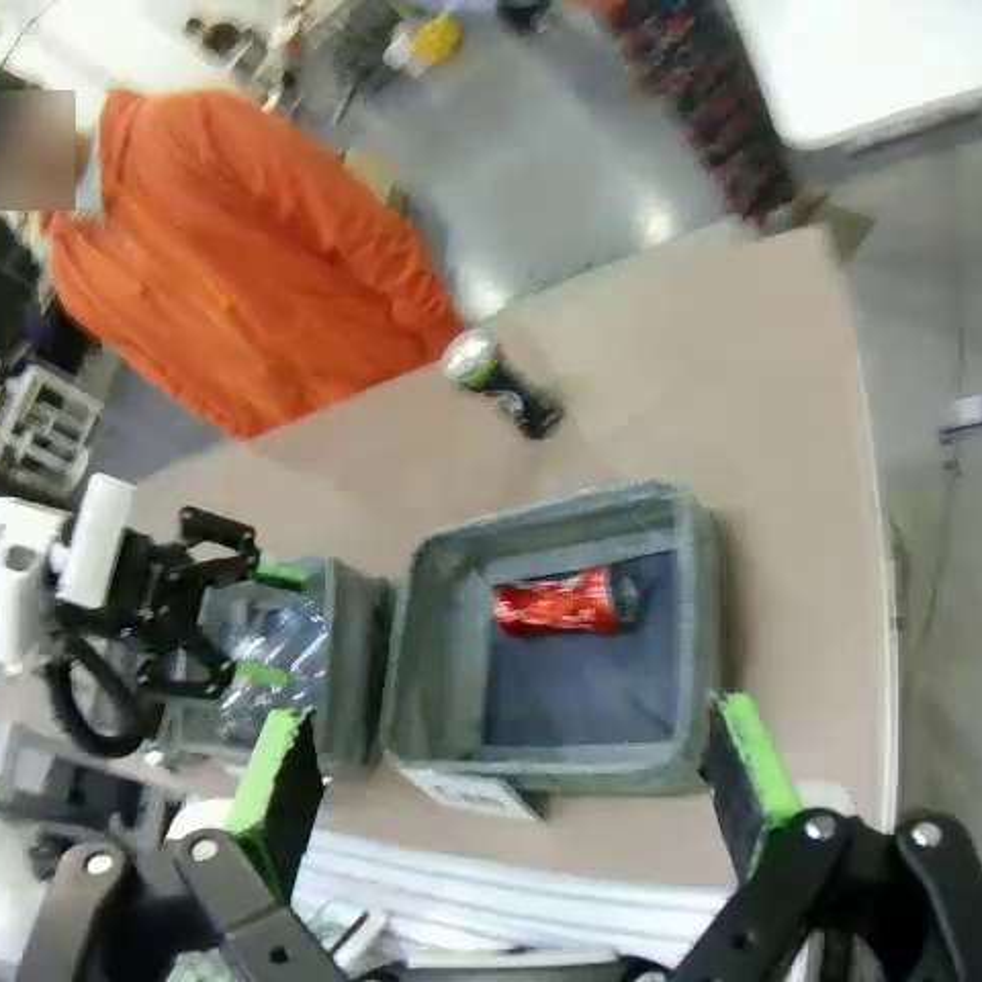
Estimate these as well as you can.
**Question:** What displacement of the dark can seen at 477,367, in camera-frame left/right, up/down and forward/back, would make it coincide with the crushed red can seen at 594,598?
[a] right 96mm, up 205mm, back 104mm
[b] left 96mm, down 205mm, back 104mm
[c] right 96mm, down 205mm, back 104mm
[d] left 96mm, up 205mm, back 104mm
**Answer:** c

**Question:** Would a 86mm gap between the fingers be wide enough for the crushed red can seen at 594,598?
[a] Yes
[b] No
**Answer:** a

